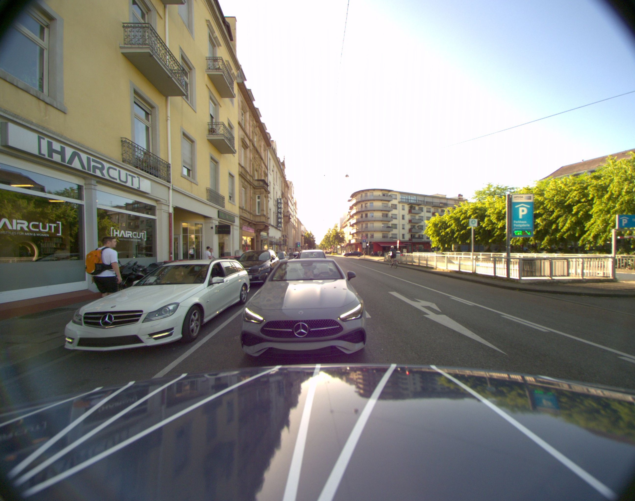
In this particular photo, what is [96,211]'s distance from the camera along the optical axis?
7.05m

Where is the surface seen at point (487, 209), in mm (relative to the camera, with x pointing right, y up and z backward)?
(20057, 5127, -26482)

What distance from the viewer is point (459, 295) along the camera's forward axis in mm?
8283

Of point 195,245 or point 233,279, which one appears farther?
point 195,245

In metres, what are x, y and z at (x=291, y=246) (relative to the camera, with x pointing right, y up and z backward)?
(-6.96, 1.66, -57.44)

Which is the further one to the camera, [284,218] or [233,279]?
[284,218]

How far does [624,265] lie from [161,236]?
26636mm

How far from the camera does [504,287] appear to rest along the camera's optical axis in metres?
9.41

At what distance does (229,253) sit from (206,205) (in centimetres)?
542

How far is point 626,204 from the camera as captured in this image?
13.3 meters

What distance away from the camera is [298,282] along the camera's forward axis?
548 centimetres

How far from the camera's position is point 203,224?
14189 mm

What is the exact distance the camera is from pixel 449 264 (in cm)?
1473

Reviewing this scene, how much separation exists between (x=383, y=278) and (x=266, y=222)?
1604 cm

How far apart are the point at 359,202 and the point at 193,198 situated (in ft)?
185

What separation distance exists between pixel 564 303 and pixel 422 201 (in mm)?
67312

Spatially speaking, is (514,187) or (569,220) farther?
(514,187)

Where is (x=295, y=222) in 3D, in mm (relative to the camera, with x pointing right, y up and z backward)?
(-7471, 9670, -71911)

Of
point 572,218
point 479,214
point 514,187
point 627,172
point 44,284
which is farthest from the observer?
point 514,187

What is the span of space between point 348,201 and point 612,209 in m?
63.1

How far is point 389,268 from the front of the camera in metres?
19.5

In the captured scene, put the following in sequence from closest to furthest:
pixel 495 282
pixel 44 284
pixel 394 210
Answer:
1. pixel 44 284
2. pixel 495 282
3. pixel 394 210

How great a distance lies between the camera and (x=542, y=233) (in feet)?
64.6
